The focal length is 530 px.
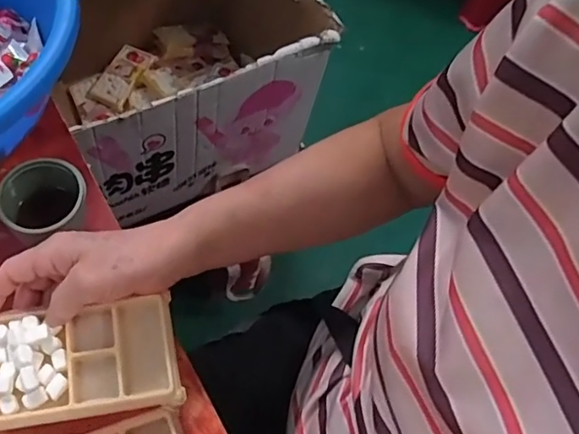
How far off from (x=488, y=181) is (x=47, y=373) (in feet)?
0.968

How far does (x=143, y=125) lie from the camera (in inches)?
26.31

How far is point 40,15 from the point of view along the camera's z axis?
48.1cm

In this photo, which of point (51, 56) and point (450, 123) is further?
point (51, 56)

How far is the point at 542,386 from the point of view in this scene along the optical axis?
0.813ft

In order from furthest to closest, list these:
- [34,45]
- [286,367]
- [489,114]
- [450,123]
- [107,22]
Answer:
[107,22]
[286,367]
[34,45]
[450,123]
[489,114]

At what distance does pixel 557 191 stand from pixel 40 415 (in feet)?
1.052

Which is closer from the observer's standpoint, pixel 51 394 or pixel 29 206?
pixel 51 394

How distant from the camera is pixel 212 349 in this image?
0.598 metres

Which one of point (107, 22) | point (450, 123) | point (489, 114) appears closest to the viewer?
point (489, 114)

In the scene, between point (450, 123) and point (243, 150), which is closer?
point (450, 123)

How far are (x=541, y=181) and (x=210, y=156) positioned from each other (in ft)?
2.097

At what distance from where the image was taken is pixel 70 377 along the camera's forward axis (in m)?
0.352

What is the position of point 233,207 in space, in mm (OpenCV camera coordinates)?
(-42, -7, 377)

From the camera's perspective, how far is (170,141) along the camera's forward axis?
2.406 feet

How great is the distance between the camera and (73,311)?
0.345 meters

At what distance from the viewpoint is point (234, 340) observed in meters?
0.593

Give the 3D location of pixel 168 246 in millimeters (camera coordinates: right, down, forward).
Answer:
(-83, 20, 352)

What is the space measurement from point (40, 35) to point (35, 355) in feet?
1.052

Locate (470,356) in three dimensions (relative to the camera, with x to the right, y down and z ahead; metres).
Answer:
(0.076, 0.061, 0.266)

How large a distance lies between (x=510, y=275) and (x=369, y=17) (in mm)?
1473

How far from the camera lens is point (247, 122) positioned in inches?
31.47

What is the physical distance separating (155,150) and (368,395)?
0.483 m
